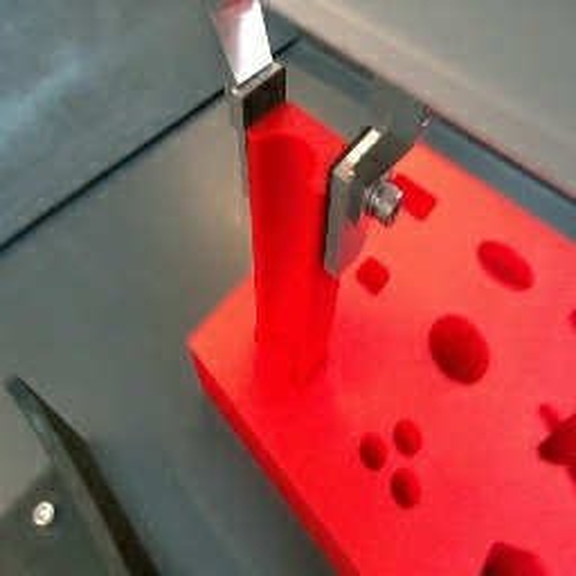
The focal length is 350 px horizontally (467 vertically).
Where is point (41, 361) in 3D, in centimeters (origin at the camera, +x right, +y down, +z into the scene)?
(-17.7, 4.1, 25.6)

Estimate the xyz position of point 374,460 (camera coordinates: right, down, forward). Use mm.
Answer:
(51, 70, 191)

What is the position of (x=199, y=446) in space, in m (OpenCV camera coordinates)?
(-0.054, 0.078, 0.230)

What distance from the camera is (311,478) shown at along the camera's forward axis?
0.176 metres

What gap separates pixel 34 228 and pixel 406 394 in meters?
0.327

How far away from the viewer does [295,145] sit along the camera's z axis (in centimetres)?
12.8

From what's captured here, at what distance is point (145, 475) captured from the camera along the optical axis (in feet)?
0.728

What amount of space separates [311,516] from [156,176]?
0.902 feet

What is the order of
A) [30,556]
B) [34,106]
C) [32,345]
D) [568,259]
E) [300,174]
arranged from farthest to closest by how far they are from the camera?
[34,106], [32,345], [568,259], [30,556], [300,174]

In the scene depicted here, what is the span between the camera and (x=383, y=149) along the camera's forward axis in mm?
105

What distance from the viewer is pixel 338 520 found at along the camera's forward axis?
16.7 cm

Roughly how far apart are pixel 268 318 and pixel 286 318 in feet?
0.045

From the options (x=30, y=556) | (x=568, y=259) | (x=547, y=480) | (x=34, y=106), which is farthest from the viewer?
(x=34, y=106)

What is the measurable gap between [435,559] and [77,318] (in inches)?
10.52

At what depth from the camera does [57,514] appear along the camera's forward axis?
205 millimetres

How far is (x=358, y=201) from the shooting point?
0.111m

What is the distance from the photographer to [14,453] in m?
0.227

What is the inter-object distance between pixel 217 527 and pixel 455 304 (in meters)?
0.180

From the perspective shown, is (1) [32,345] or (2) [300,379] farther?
(1) [32,345]

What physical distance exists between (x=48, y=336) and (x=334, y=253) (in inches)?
9.56

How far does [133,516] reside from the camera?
8.34 inches

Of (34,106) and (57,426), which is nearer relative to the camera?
(57,426)

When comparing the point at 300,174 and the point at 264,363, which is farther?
the point at 264,363
